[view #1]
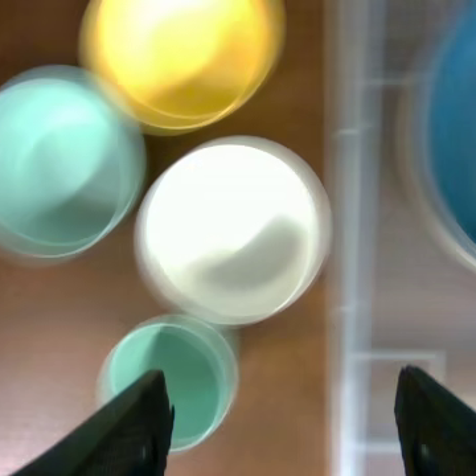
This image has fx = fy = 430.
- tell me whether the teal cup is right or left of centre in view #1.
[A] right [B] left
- [B]
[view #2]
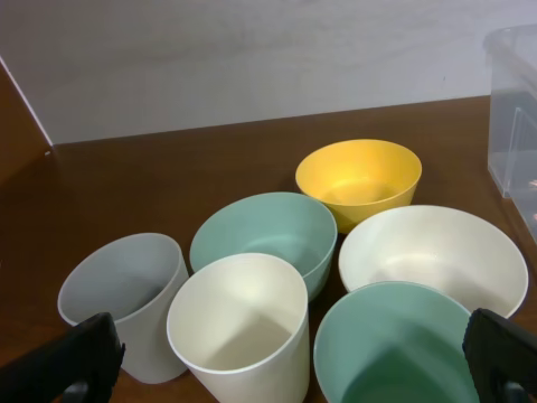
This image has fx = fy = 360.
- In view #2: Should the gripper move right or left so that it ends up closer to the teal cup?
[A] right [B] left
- [A]
